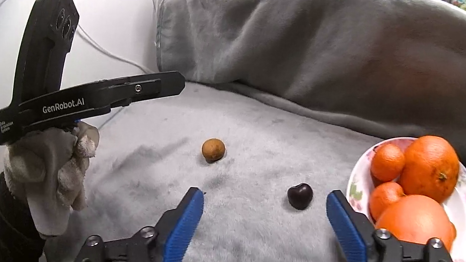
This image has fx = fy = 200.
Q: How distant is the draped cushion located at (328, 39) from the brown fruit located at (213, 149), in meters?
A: 0.19 meters
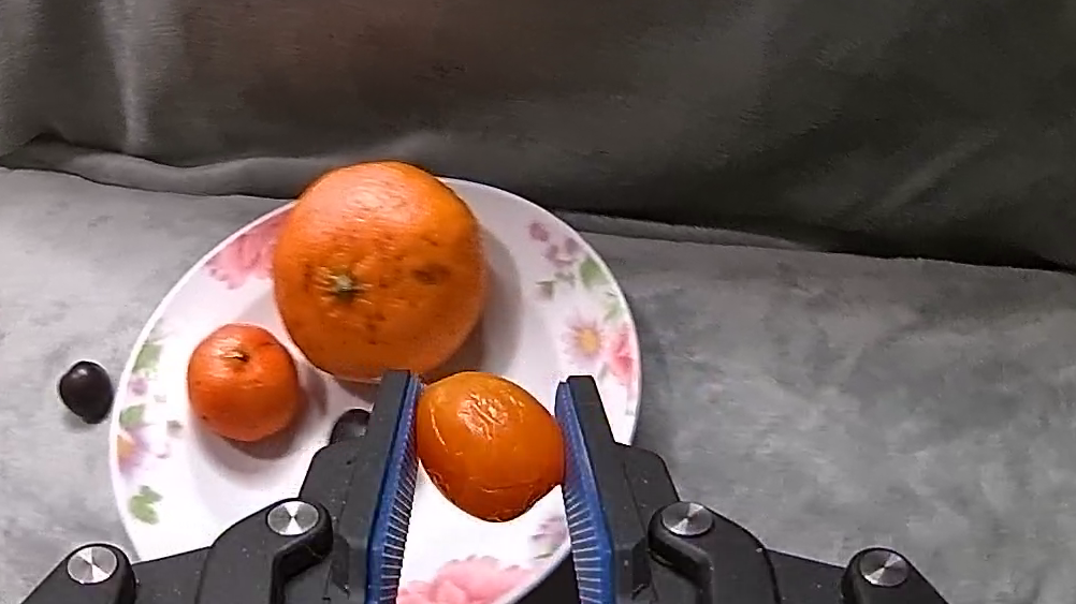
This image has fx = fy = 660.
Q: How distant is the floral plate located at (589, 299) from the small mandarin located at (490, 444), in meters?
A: 0.11 meters
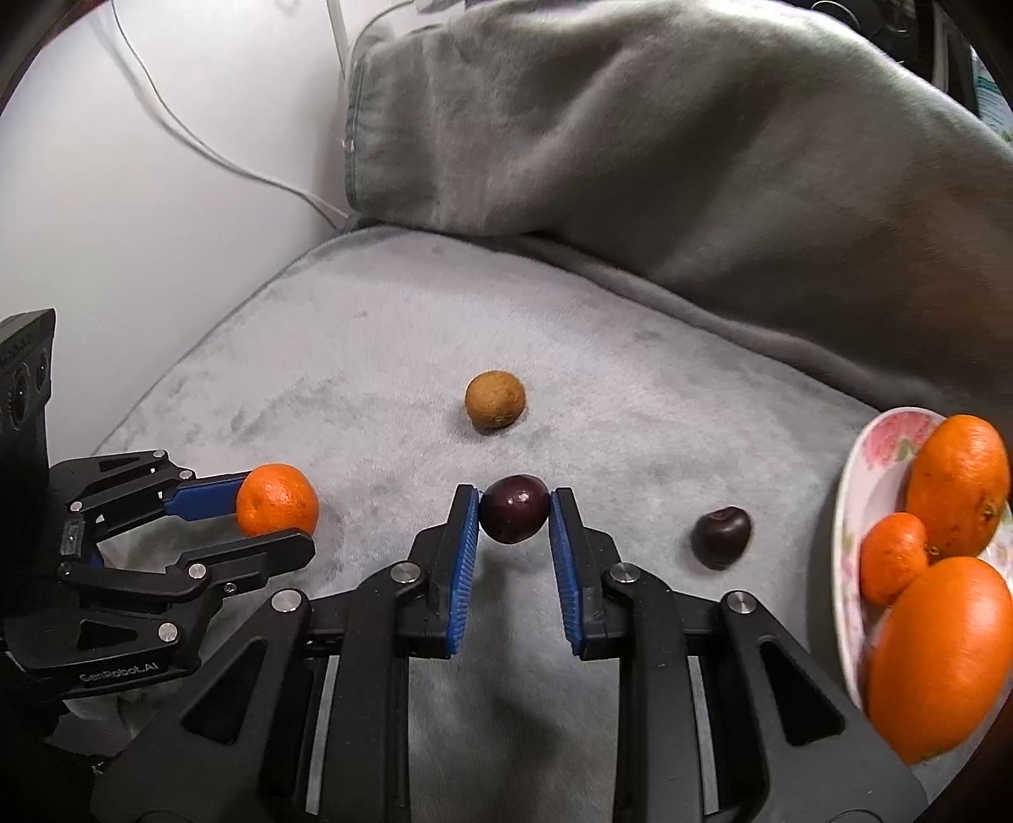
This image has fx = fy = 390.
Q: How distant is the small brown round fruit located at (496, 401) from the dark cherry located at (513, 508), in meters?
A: 0.07 meters
